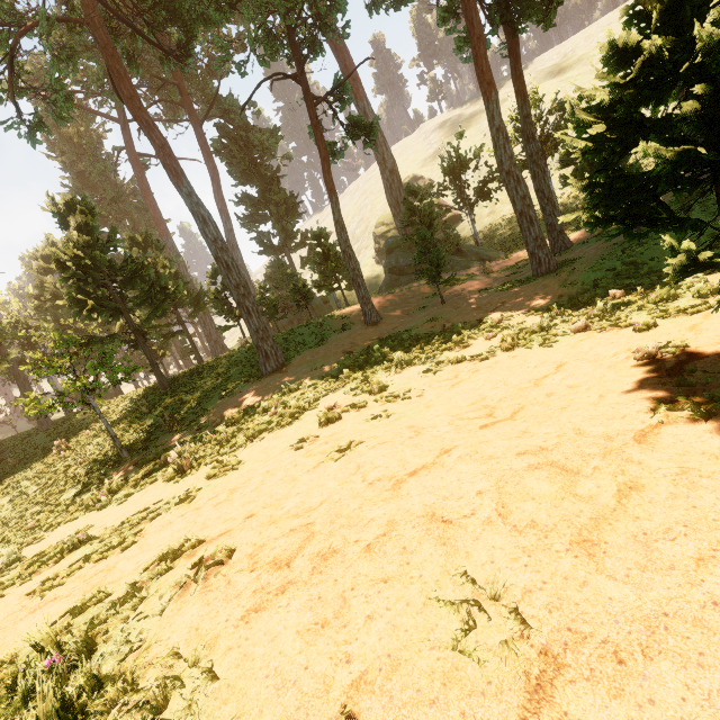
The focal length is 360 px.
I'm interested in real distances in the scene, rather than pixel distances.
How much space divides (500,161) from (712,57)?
13.5 metres

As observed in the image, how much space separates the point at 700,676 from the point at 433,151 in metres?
71.2

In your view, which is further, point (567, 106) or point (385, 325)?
point (385, 325)

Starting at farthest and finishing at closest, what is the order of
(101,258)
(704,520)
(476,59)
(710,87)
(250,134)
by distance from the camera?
(250,134) → (101,258) → (476,59) → (710,87) → (704,520)

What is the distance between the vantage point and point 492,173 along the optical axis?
1097 inches

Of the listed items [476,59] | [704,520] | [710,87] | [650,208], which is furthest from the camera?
[476,59]

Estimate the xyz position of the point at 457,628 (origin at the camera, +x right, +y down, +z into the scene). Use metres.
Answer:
(0.72, 1.98, 2.65)

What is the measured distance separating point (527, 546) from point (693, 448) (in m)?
2.35

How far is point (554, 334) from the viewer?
9.79 metres

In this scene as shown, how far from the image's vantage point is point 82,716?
9.59 ft

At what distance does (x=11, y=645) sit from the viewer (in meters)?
4.71

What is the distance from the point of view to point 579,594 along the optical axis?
8.76ft

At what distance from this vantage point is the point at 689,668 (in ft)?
6.90

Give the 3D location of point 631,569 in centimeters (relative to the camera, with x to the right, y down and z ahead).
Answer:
(207, 160, 274)

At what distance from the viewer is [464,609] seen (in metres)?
2.78

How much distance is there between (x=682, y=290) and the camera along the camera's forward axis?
9.65 metres

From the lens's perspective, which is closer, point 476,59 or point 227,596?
point 227,596

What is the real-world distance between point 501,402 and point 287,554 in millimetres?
4864

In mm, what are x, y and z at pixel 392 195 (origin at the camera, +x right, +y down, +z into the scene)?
(2654, -13641, 29797)

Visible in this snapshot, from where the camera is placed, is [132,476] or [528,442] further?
[132,476]

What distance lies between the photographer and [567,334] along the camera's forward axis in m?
9.52

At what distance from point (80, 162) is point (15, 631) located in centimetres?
5696

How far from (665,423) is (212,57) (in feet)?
152
